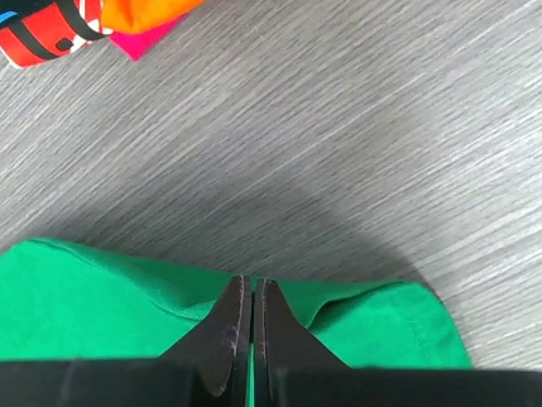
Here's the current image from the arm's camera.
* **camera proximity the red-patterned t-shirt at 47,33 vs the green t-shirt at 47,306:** The red-patterned t-shirt.
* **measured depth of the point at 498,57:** 0.200 m.
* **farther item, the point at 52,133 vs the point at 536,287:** The point at 52,133.
